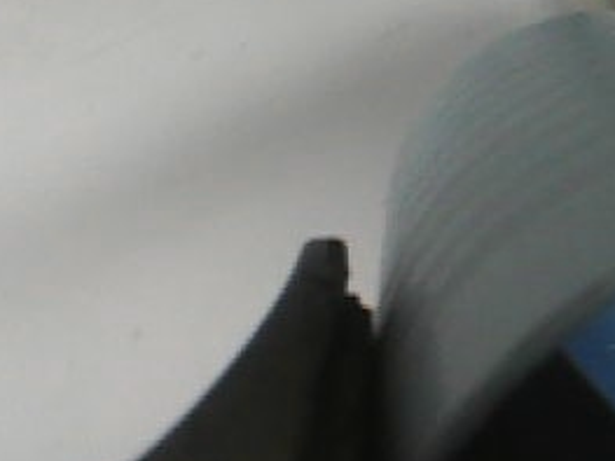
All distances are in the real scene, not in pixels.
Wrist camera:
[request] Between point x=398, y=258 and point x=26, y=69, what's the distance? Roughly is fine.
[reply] 137 millimeters
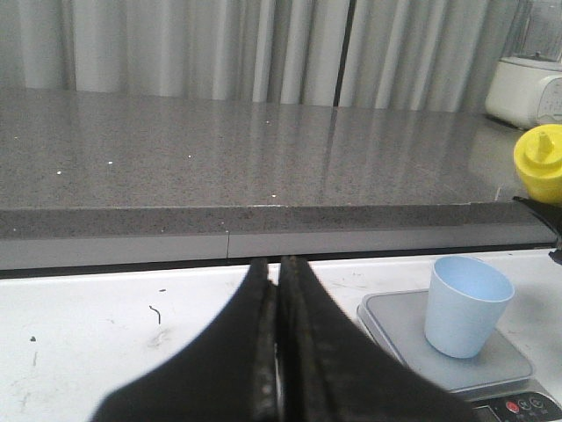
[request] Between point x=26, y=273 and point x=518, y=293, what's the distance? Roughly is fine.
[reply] 668 millimeters
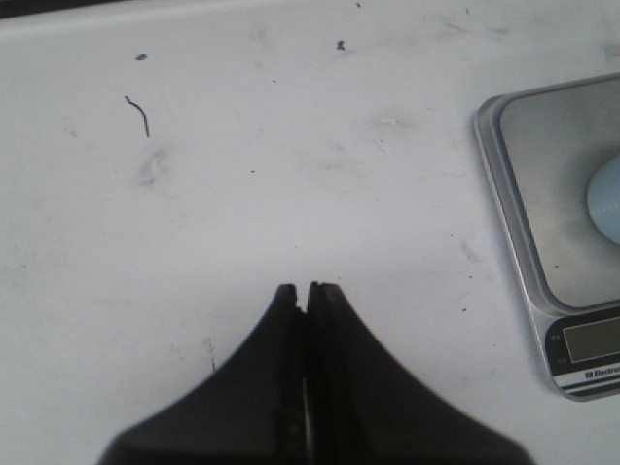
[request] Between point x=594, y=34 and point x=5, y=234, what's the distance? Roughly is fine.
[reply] 450 millimeters
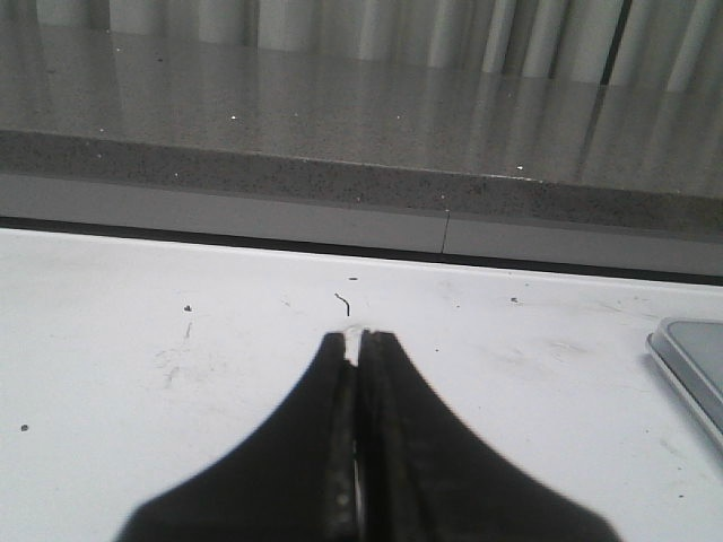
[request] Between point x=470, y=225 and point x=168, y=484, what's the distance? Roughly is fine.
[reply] 351 millimeters
